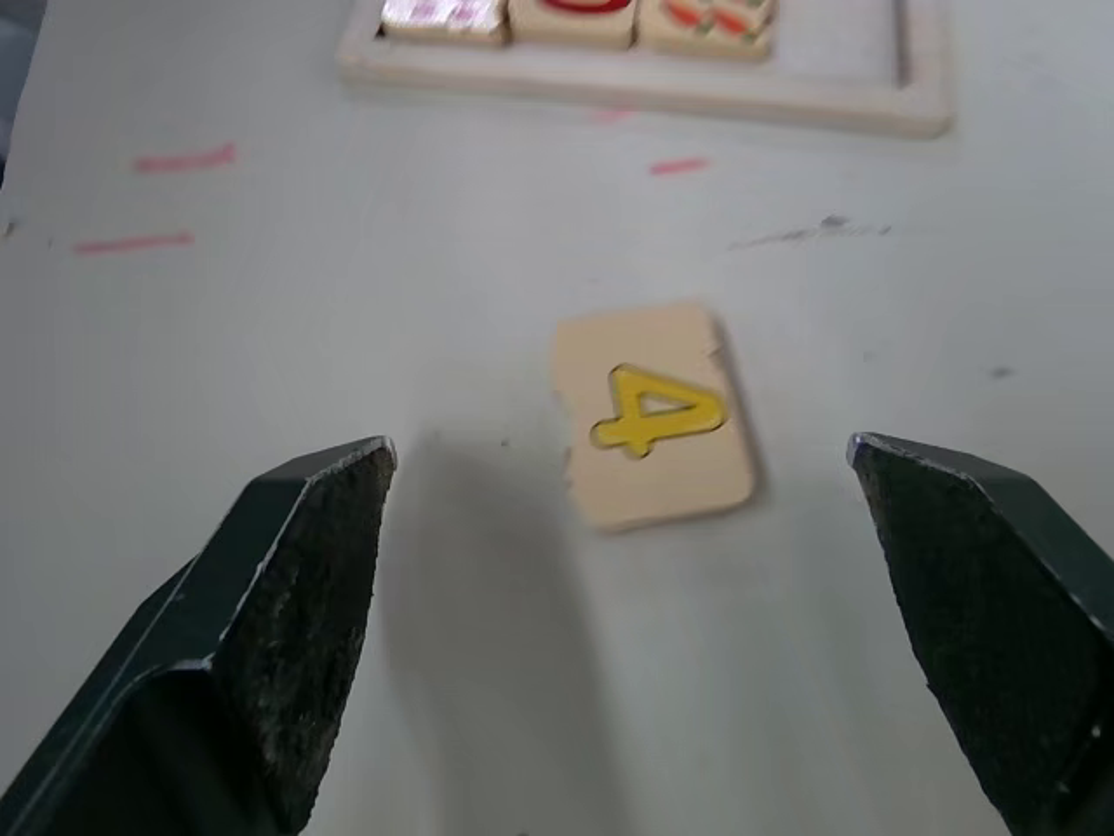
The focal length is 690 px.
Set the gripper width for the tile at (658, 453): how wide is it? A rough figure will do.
27mm.

